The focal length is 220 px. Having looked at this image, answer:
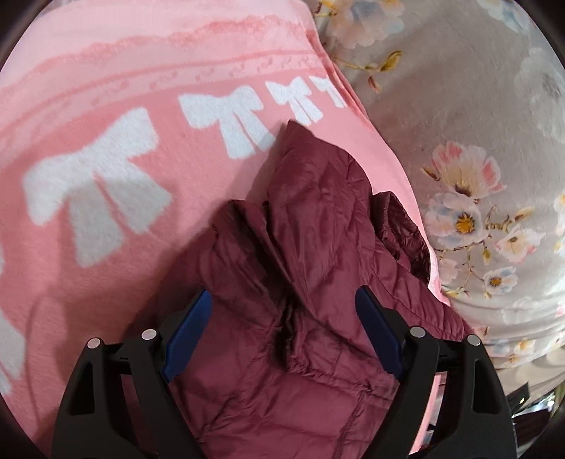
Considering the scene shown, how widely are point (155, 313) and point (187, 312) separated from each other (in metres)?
0.052

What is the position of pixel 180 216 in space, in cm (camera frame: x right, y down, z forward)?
(-7.5, -0.9, 14.7)

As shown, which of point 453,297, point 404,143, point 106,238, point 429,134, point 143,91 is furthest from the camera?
point 453,297

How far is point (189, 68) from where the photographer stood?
0.577 ft

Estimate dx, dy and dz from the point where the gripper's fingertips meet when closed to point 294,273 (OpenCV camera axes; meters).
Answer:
(0.008, -0.004, 0.018)

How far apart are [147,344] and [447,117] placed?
55.8cm

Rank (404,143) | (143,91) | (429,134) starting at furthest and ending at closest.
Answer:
1. (404,143)
2. (429,134)
3. (143,91)

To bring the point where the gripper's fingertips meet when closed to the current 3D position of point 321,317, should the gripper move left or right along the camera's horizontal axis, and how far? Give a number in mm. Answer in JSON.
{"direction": "right", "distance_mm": 31}

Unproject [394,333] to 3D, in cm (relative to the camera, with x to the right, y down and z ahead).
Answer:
(4.4, 4.1, 7.0)

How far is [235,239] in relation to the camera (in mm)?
149

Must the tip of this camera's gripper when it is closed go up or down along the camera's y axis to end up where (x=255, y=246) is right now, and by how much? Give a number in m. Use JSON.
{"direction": "up", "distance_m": 0.022}

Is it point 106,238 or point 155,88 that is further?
point 155,88

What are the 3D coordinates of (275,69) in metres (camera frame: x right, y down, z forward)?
(-0.011, -0.280, 0.304)

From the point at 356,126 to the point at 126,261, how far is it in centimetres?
47.8

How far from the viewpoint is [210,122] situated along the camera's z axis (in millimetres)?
185

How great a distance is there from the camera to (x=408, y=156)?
0.467m

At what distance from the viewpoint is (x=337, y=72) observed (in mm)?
413

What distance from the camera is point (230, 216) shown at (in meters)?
0.157

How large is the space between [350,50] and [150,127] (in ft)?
1.566

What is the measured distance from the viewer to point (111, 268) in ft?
0.336

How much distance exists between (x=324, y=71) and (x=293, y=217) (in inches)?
16.76

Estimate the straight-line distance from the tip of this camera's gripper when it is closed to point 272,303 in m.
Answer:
0.031

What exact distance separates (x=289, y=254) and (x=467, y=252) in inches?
27.64

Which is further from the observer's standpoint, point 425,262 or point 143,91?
point 425,262

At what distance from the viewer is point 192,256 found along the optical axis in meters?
0.130

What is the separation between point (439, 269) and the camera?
0.642 metres

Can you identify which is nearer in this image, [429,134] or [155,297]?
[155,297]
